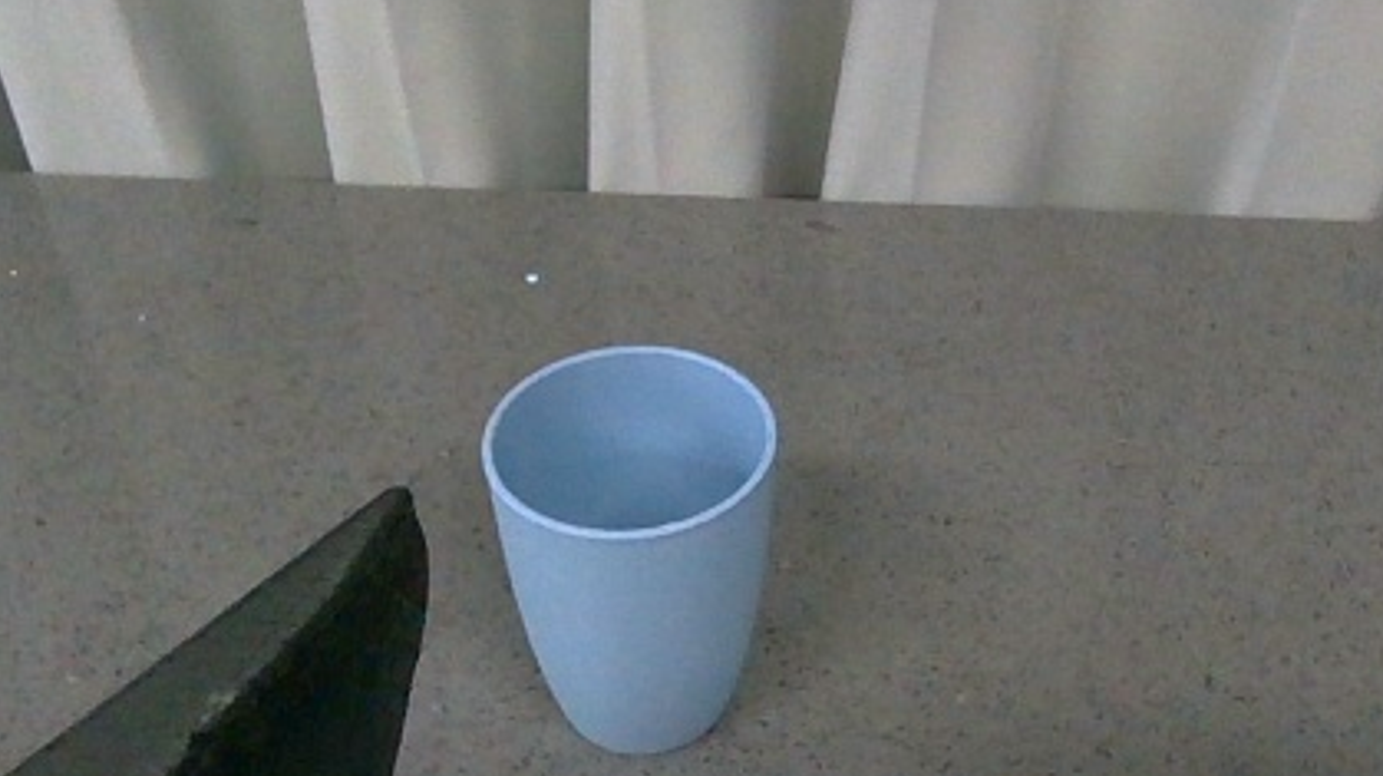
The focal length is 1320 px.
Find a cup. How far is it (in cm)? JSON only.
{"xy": [635, 559], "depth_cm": 32.6}
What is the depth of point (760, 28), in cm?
63.0
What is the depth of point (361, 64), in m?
0.627
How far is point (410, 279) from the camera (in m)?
0.602
